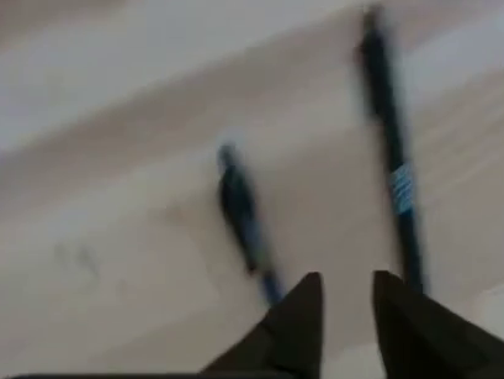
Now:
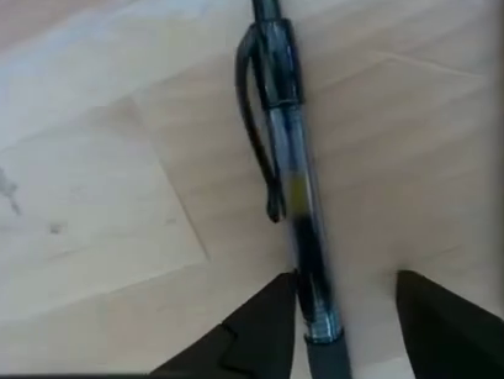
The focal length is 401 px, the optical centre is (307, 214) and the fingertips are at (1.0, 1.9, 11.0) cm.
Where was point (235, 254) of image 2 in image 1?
[235, 296]
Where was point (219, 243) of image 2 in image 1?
[226, 289]
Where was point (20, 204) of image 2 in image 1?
[99, 271]
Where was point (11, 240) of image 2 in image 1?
[94, 294]
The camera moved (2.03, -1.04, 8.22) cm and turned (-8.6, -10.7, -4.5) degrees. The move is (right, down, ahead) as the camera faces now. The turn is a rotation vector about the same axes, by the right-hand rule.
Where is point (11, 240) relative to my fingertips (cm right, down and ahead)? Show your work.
Same point in image 1: (94, 294)
Lens distortion: small
With the camera's turn undone = (94, 294) rotated by (8.6, 10.7, 4.5) degrees = (182, 216)
Disparity in x = 182 - 11 = 171 px
Pixels from centre = 182 - 307 = -125 px
Depth = (focal length * move right - pixels from centre * move ahead) / disparity = (401 * 2.03 - (-125) * 8.22) / 171 = (814.03 - (-1027.5)) / 171 = 1841.53 / 171 = 10.8 cm
Right of the camera = (x - centre x) * depth / focal length = (11 - 307) * 10.8 / 401 = -8.0 cm
Down from the camera = (y - centre y) * depth / focal length = (240 - 214) * 10.8 / 401 = 0.7 cm
From the fingertips = (right, down, depth) - fingertips = (-8.0, 0.7, 10.8) - (1.0, 1.9, 11.0) = (-9.0, -1.2, -0.2) cm
Between the fingers? no
